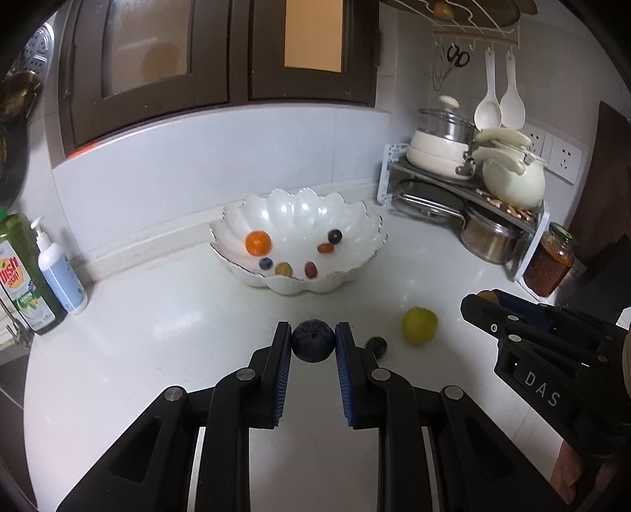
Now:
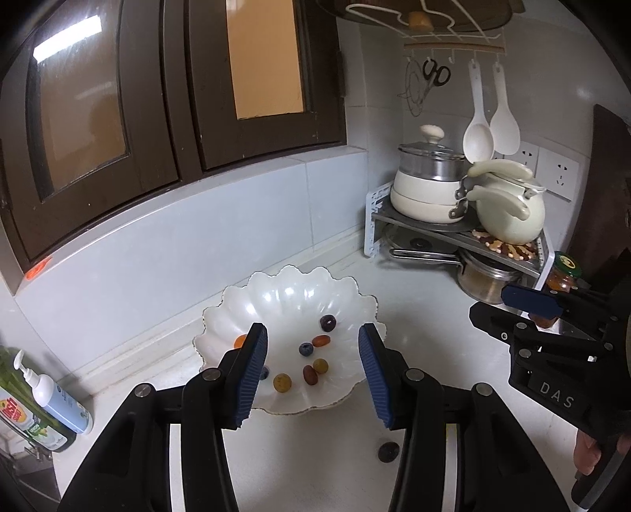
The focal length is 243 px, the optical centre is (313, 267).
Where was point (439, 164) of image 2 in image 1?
[451, 125]
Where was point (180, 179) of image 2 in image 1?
[228, 101]
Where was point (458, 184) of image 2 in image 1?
[466, 146]
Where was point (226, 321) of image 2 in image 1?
[242, 221]
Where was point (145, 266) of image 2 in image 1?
[184, 158]
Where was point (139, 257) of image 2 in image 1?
[181, 150]
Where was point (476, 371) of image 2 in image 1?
hidden
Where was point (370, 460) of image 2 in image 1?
hidden
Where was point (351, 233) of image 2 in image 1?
[368, 182]
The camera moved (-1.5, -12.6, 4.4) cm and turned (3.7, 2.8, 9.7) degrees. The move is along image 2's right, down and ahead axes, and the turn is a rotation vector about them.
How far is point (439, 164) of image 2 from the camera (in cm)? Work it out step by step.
Same point in image 1: (451, 125)
Lens distortion: too large to triangulate
Depth by eye ≈ 37.9 cm
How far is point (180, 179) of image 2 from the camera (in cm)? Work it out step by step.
Same point in image 1: (228, 101)
Lens distortion: too large to triangulate
Depth by eye ≈ 35.7 cm
